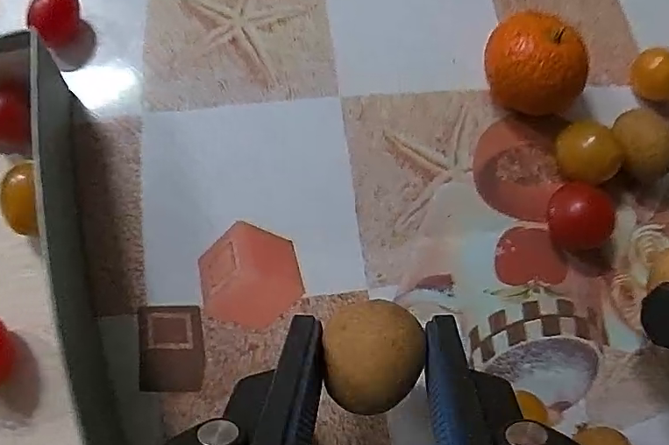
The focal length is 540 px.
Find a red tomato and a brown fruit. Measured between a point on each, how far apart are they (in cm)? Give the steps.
Red tomato: at (580, 216), depth ≈ 15.9 cm
Brown fruit: at (376, 347), depth ≈ 10.6 cm
Difference in the image plane ≈ 6.8 cm
Depth difference = 15.9 − 10.6 = 5.3 cm
Straight-line distance = √(difference in the image plane² + depth difference²) = √(6.8² + 5.3²) = 8.6 cm
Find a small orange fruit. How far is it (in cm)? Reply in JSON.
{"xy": [537, 54], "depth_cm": 16.2}
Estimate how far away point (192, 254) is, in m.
0.154
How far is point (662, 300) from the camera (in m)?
0.137
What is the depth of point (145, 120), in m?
0.163
